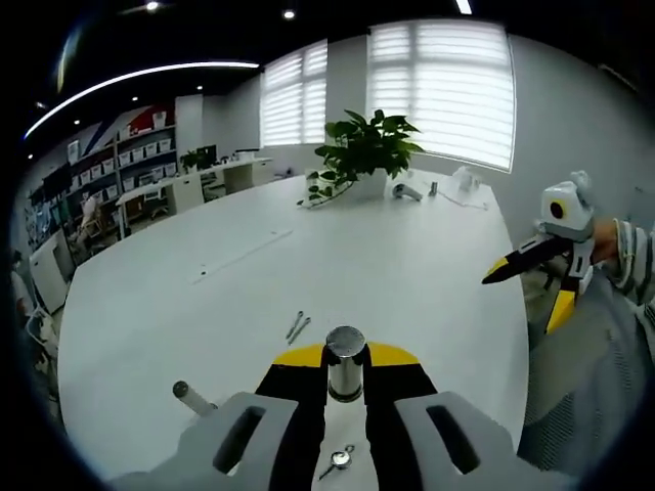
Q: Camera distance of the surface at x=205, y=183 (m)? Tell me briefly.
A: Somewhere near 3.4 m.
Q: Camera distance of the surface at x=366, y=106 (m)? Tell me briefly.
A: Somewhere near 2.2 m.
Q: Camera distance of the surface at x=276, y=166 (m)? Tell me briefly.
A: Somewhere near 3.6 m.
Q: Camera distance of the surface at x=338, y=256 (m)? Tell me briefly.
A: Somewhere near 0.5 m.
